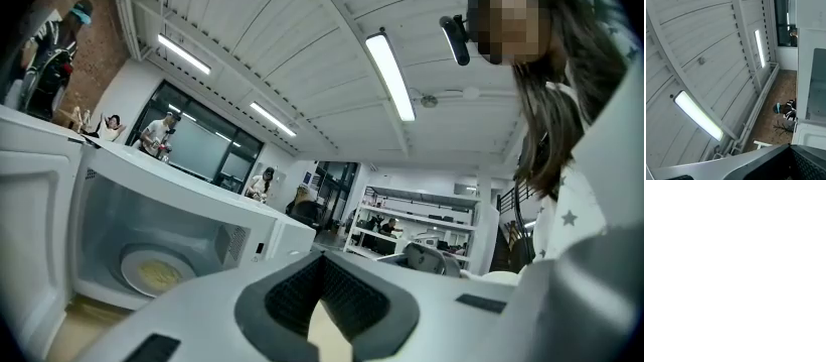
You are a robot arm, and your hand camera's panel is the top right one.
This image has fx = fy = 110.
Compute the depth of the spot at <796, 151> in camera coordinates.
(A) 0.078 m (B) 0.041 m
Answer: (A)
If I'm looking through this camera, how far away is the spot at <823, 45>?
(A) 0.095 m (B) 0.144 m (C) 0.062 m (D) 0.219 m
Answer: (B)
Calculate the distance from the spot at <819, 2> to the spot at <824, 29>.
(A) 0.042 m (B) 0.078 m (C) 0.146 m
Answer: (A)
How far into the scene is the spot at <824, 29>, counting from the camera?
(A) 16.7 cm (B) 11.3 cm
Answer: (B)
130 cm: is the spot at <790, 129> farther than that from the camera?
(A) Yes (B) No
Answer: (A)
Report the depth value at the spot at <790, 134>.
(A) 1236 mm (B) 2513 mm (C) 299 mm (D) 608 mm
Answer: (B)
